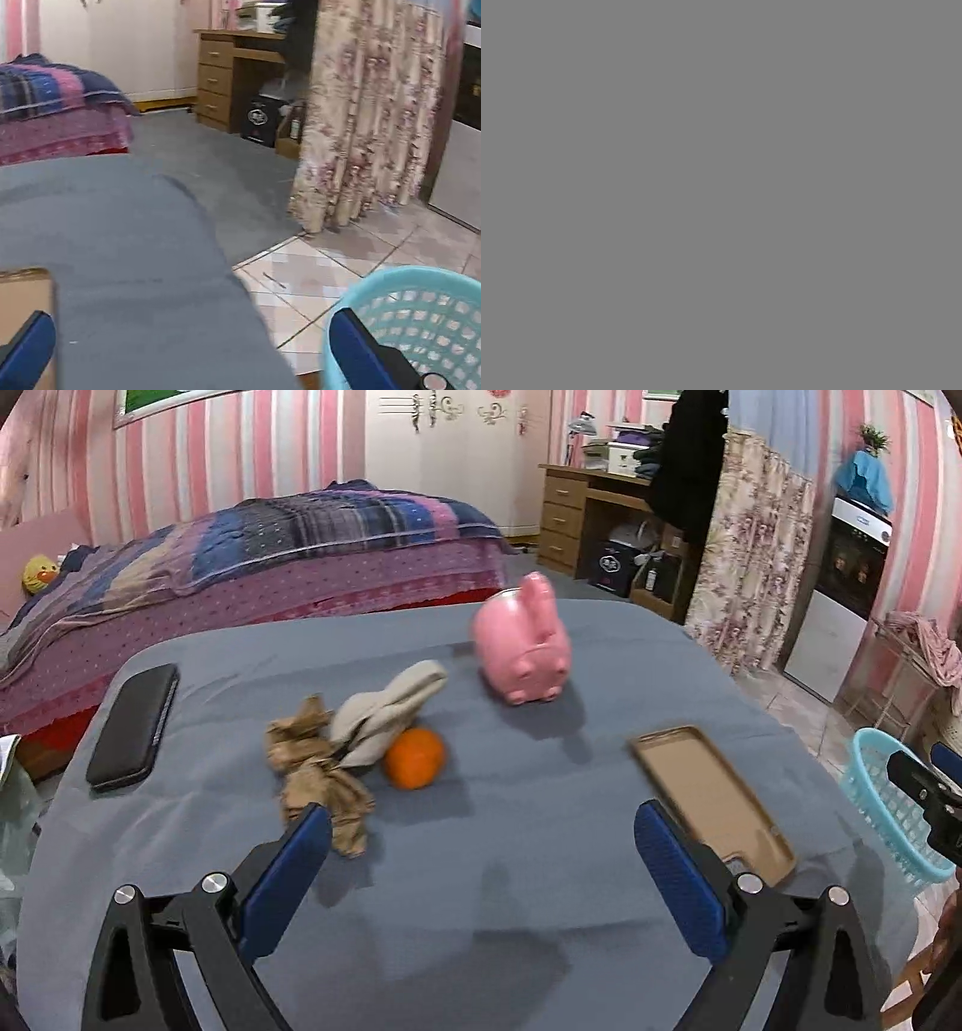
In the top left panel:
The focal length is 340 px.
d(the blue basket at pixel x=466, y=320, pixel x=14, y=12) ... 3355 mm
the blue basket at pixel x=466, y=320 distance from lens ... 296 mm
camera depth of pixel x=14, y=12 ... 2170 mm
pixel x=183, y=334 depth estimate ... 225 mm
